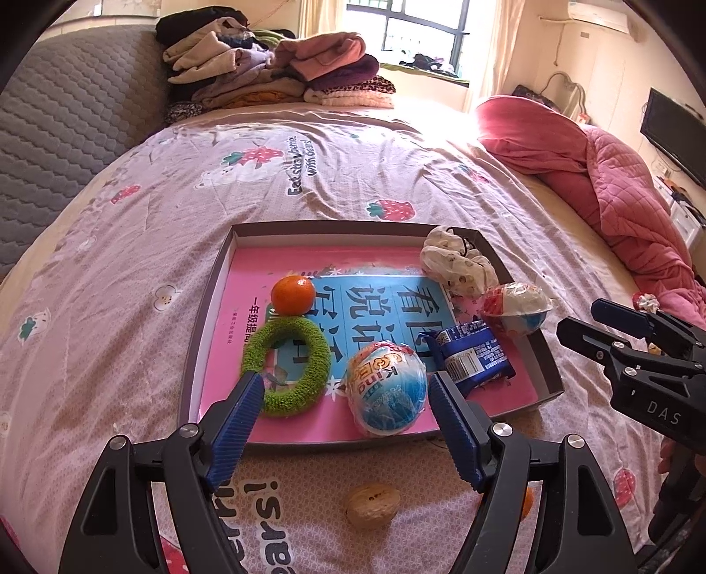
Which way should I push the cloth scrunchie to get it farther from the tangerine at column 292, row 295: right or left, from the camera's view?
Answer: right
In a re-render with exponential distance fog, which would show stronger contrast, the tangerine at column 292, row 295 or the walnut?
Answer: the walnut
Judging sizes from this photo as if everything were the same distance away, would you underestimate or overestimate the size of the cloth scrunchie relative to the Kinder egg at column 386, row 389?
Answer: underestimate
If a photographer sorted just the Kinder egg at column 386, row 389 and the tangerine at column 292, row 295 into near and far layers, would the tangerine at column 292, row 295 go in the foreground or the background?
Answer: the background
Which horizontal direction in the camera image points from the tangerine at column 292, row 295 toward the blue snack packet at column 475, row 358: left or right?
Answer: right
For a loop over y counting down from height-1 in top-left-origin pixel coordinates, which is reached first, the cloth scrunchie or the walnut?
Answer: the walnut
